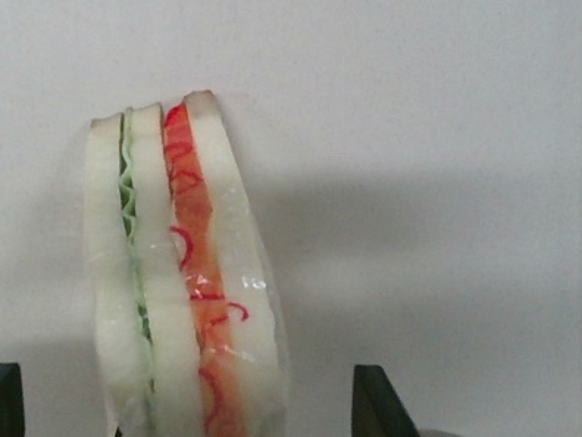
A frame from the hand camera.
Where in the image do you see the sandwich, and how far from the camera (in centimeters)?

column 182, row 331, 14.5 cm

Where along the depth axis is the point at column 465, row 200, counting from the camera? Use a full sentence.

The z-distance from the camera to the point at column 465, row 200 is 23.6 cm.

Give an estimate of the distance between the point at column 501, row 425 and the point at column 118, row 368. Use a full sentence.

Measured point to point, the point at column 501, row 425 and the point at column 118, row 368 are 18.6 cm apart.

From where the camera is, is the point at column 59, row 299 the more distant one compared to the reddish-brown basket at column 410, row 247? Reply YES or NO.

This photo doesn't show any reddish-brown basket.

